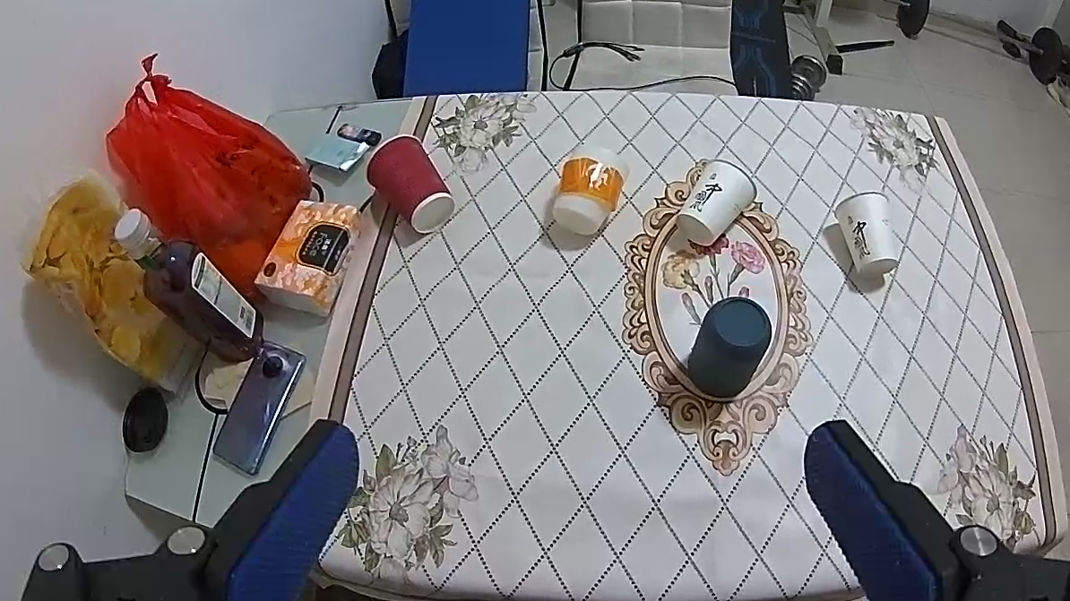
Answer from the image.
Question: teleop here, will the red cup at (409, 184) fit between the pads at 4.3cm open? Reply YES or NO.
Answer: NO

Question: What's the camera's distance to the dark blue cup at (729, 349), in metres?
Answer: 0.459

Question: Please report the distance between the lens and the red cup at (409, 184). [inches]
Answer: 24.6

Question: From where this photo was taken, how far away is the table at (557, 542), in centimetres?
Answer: 45.7

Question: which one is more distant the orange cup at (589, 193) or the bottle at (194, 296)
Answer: orange cup

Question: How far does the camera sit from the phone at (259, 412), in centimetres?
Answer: 52.8

